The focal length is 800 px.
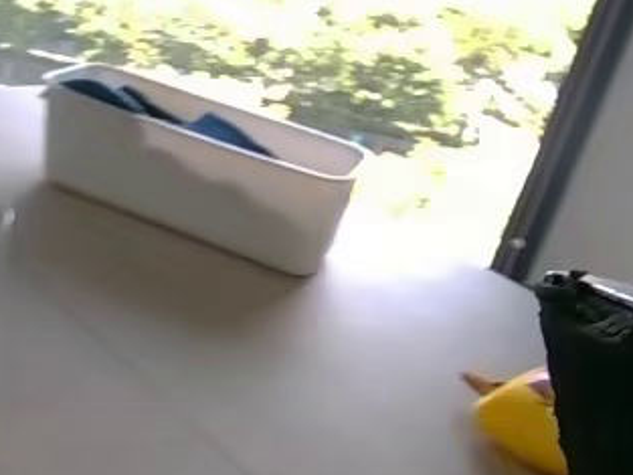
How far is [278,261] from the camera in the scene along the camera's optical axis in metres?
0.616

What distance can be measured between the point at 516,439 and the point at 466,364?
0.108 m

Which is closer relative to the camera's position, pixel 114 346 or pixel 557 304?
pixel 557 304

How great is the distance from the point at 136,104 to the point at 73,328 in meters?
0.204

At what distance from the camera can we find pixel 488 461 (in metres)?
0.469

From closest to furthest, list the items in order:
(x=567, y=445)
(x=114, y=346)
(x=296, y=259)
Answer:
(x=567, y=445) < (x=114, y=346) < (x=296, y=259)

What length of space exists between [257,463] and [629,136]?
572 mm

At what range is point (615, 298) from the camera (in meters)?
0.091

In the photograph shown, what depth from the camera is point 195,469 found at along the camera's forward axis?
1.289ft

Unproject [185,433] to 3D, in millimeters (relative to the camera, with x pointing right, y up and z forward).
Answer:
(-69, -103, 415)

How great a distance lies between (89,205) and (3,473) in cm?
31.8

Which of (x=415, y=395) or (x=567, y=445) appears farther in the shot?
(x=415, y=395)

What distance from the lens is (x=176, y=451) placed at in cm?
40.1

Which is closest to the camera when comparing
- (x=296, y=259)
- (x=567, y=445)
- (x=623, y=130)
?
(x=567, y=445)

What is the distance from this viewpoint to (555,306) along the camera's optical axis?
0.329 ft

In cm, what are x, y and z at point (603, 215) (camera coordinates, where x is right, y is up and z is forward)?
(27.7, 2.1, 84.0)

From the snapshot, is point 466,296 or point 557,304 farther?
point 466,296

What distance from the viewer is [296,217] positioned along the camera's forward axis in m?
0.594

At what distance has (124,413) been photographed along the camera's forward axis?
0.415m

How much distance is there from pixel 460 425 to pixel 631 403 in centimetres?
42.5

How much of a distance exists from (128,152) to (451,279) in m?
0.292

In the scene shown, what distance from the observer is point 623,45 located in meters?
0.828

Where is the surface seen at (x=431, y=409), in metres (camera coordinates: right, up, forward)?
(0.068, -0.104, 0.503)
